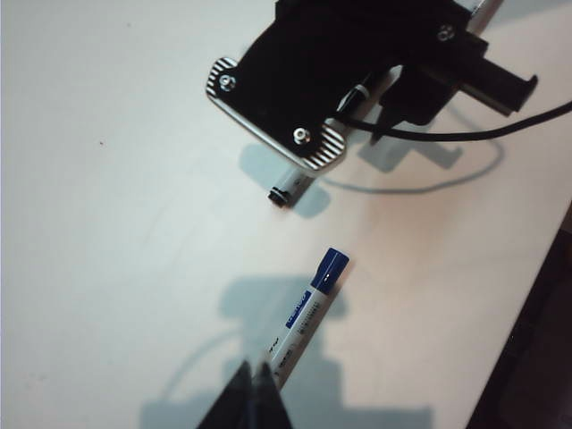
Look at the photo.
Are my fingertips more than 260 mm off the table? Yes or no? No
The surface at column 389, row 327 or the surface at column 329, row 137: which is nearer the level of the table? The surface at column 389, row 327
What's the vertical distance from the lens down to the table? 301 mm
